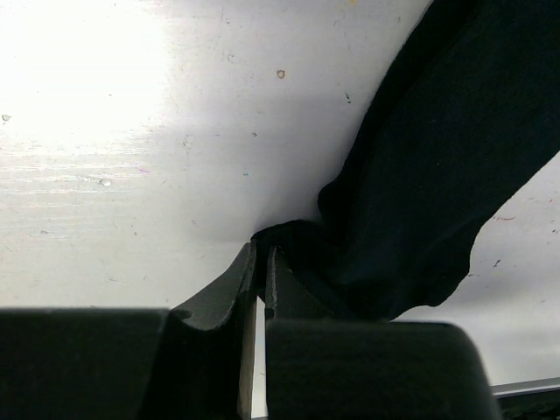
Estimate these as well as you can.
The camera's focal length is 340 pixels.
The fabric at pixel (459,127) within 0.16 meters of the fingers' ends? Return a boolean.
true
